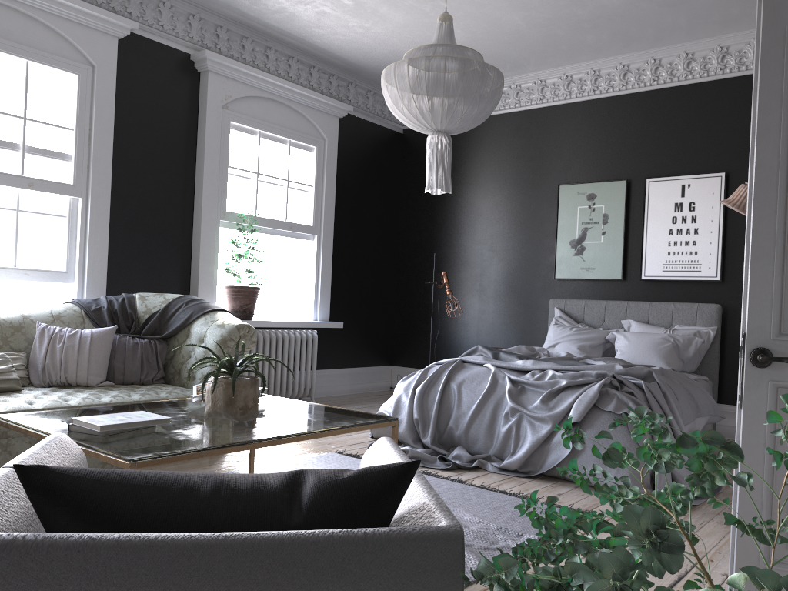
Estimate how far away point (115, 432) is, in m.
2.758
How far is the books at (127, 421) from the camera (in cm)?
272.9
